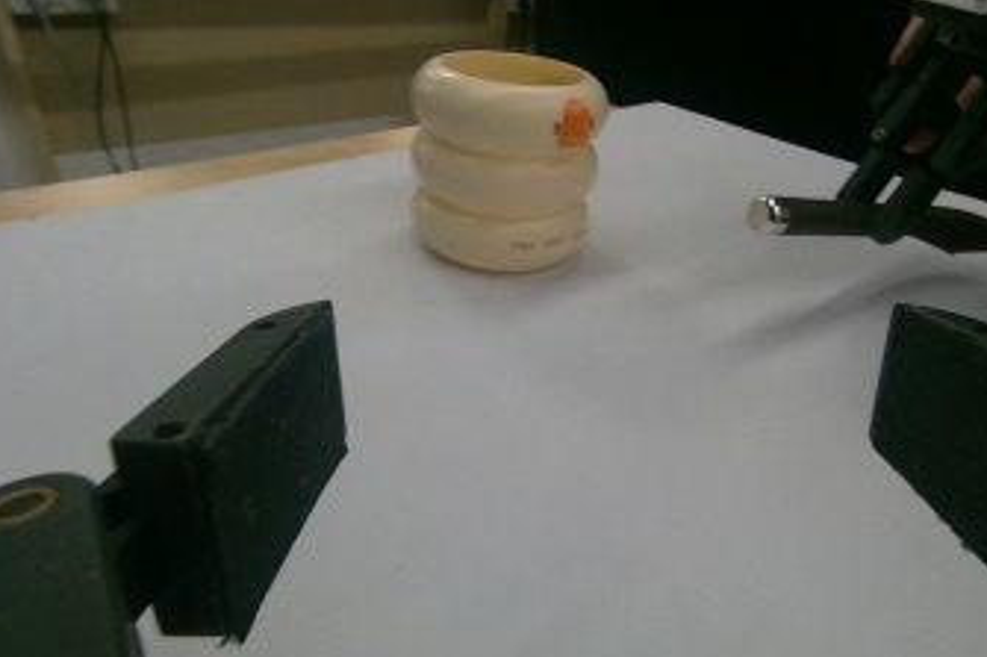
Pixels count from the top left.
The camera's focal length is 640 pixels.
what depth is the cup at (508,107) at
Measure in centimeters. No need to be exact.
30 cm

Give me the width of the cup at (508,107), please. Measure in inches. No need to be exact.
4 in

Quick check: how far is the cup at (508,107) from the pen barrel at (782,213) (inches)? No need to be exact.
5 in

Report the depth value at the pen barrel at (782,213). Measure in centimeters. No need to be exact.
29 cm

